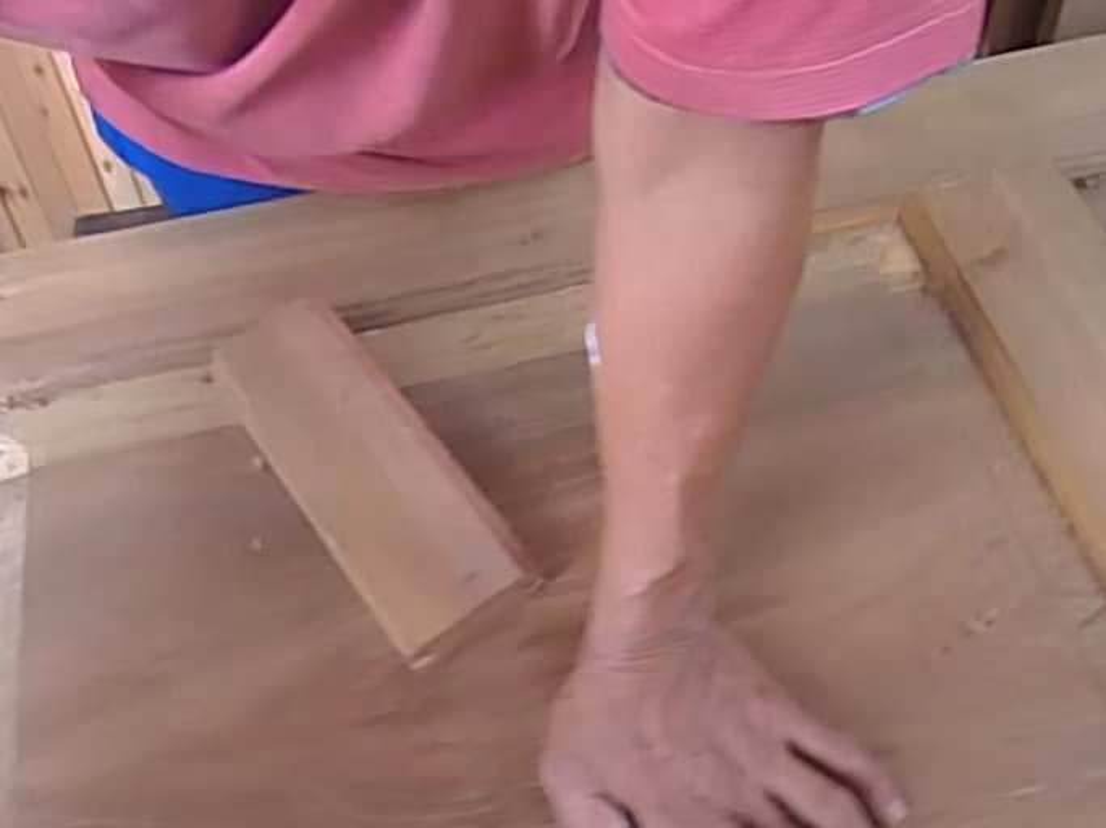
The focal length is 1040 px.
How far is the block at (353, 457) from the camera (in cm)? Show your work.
Edge pixels: (265, 315), (471, 613)
Physical span ~ 19.8 cm
Span in pixels = sqrt((471 - 265)**2 + (613 - 315)**2) = 362 px
Depth = focal length * physical span / span in pixels = 1040 * 19.8 / 362 = 56.9 cm
